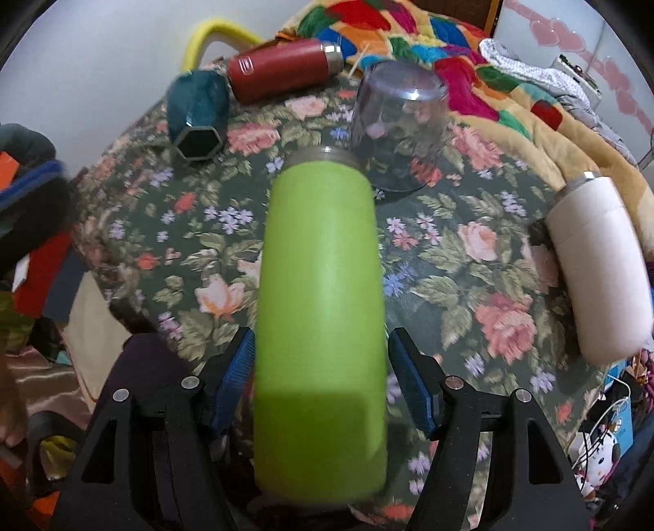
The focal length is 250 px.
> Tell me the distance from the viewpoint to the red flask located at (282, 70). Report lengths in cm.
19.9
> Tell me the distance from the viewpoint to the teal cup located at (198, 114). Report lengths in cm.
16.7
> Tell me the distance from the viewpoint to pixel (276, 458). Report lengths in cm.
7.4
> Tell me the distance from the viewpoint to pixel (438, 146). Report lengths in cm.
14.7
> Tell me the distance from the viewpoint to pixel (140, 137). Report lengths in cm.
30.5
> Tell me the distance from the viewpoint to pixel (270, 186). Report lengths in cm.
18.9
